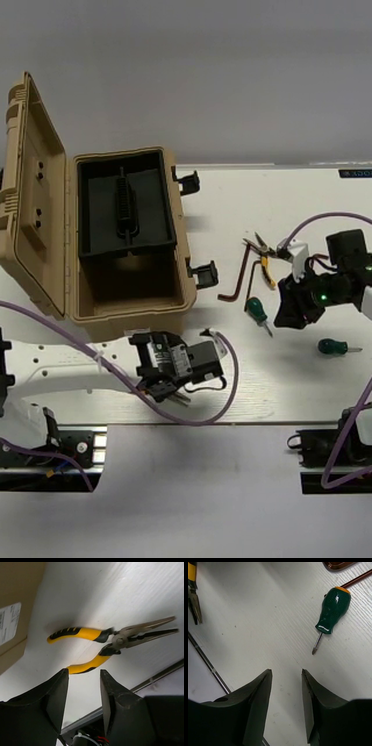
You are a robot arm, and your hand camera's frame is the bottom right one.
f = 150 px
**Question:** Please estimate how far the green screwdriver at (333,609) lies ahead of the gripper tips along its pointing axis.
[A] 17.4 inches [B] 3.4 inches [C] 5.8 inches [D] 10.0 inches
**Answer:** B

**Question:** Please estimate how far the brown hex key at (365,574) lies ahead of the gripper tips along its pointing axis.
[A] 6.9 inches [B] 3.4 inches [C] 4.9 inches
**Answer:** C

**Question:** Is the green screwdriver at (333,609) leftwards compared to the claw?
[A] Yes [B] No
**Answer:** B

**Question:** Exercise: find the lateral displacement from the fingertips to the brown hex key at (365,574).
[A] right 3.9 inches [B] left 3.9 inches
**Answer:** A

